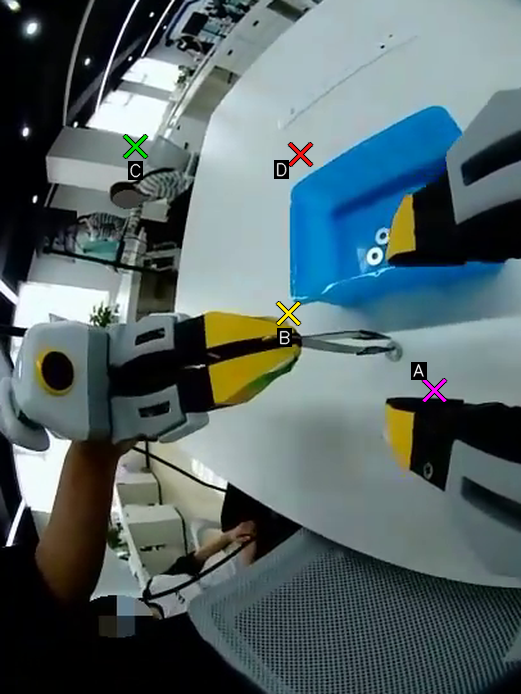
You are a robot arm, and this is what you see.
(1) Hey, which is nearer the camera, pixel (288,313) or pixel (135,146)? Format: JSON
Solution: {"answer": "pixel (288,313)"}
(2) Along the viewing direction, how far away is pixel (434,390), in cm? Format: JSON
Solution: {"answer_cm": 16.2}
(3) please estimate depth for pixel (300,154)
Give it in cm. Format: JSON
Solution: {"answer_cm": 30.5}
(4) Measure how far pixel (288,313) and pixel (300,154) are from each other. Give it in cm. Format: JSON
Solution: {"answer_cm": 22.9}
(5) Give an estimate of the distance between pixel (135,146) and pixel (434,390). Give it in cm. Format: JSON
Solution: {"answer_cm": 475.4}
